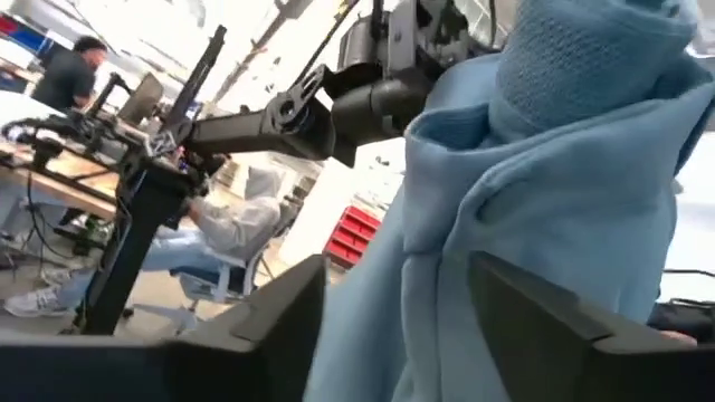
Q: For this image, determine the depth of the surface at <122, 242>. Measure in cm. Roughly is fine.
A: 47 centimeters
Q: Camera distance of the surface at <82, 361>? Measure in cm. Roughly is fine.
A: 4 centimeters
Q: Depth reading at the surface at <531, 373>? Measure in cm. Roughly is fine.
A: 7 centimeters
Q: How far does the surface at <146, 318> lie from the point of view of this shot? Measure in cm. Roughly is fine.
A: 208 centimeters
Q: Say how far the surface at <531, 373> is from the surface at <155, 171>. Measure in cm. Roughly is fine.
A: 51 centimeters
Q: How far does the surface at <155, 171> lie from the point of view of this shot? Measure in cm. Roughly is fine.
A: 47 centimeters
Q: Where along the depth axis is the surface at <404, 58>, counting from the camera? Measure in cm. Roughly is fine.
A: 24 centimeters
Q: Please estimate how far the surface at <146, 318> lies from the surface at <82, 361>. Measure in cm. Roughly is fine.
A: 247 centimeters
